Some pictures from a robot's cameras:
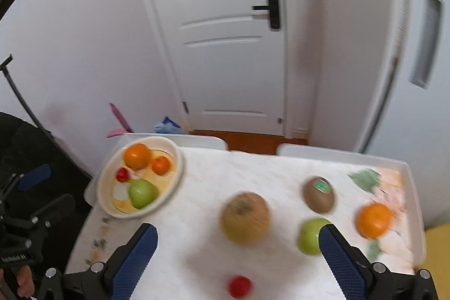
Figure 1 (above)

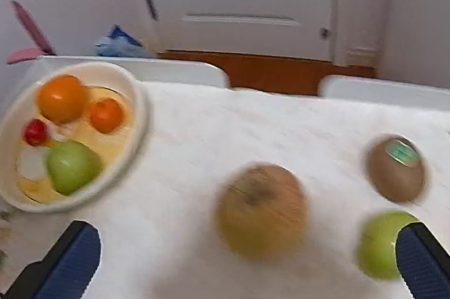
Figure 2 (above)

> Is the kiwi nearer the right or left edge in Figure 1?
right
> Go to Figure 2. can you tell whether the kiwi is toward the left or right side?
right
